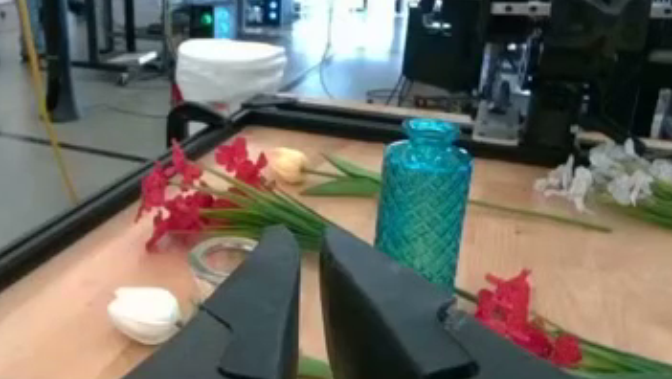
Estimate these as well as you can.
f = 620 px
The estimated depth of the spot at pixel (605, 358) from the camera is 378 mm.
Comparing the spot at pixel (456, 368) and the spot at pixel (303, 326), the smaller distance from the camera belongs to the spot at pixel (456, 368).
The estimated distance from the spot at pixel (71, 320) to the spot at pixel (41, 178) is 2568 mm.
Of the spot at pixel (106, 307) and the spot at pixel (41, 178), the one in front from the camera's view is the spot at pixel (106, 307).
The depth of the spot at pixel (71, 320) is 382 mm.
The camera is separated from the spot at pixel (420, 221) by 391 mm.
The direct distance between the spot at pixel (106, 307) and the spot at pixel (303, 326) works out to 131 mm.
Measured point to point, the spot at pixel (456, 368) and the spot at pixel (605, 358) are 352 mm apart.
